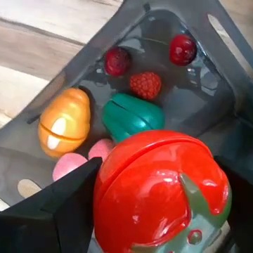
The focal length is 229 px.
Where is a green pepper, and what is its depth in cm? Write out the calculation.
Pixel: (129, 119)
Edges: (103, 122), (156, 105)
Apparent size = sqrt((156 - 103)**2 + (122 - 105)**2) = 56 px
Physical size ~ 4.7 cm
Distance = focal length * physical size / apparent size = 229 * 4.7 / 56 = 19.2 cm
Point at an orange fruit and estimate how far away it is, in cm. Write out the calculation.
Pixel: (65, 126)
Edges: (64, 90), (64, 153)
Apparent size = 153 - 90 = 63 px
Physical size ~ 5.7 cm
Distance = focal length * physical size / apparent size = 229 * 5.7 / 63 = 20.7 cm
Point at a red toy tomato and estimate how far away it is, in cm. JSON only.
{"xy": [163, 185], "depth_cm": 7.2}
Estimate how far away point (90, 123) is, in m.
0.22
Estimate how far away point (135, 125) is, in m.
0.18
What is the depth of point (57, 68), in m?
0.21
